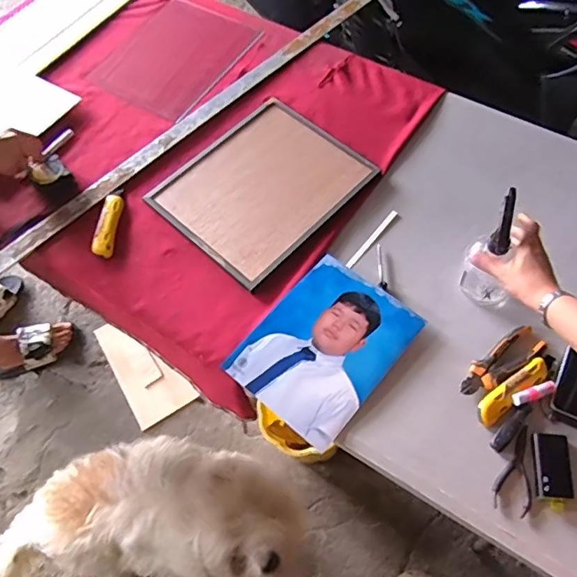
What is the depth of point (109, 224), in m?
0.894
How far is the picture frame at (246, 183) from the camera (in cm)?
93.2
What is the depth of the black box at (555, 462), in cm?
69.3
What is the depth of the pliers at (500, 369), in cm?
76.4
